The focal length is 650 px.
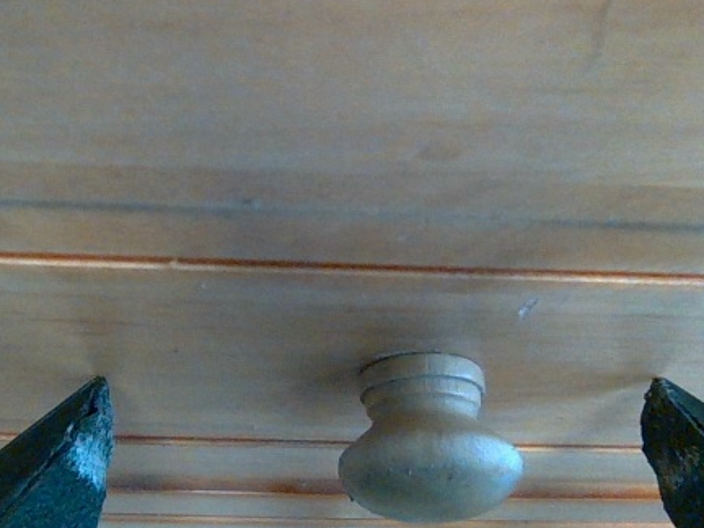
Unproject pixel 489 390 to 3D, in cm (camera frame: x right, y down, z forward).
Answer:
(2.2, 2.0, 10.4)

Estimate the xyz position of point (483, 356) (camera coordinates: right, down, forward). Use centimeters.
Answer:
(1.8, 1.3, 9.3)

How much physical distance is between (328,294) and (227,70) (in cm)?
3.2

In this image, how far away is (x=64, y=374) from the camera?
3.76 inches

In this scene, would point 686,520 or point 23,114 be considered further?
point 686,520

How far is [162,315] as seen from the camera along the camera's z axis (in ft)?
0.262

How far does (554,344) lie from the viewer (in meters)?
0.090

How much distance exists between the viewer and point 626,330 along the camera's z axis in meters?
0.088

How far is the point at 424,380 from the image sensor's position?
90 mm

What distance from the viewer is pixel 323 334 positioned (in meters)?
0.086

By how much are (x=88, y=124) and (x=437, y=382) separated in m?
0.057

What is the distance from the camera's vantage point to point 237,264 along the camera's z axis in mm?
70

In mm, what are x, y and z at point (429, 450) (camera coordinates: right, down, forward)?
(10, 23, 83)

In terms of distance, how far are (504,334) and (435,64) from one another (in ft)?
0.151

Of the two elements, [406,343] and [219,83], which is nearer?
[219,83]

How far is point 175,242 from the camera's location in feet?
0.218

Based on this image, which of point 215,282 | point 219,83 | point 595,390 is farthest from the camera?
point 595,390

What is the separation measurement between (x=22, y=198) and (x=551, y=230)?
0.053 meters

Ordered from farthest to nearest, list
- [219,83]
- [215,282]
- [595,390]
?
[595,390] → [215,282] → [219,83]

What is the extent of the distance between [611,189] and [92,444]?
0.072m

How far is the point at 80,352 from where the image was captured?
9.0 centimetres

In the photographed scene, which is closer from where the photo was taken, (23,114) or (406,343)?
(23,114)
